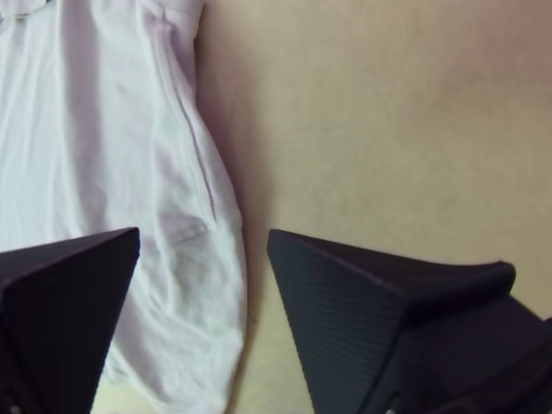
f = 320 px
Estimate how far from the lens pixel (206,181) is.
17.8 centimeters
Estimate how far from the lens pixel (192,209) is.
18.9 centimeters
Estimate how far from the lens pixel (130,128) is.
19.2 centimeters
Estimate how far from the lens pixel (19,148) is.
23.5 centimeters
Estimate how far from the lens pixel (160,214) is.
19.7 centimeters
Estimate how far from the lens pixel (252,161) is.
17.4 centimeters
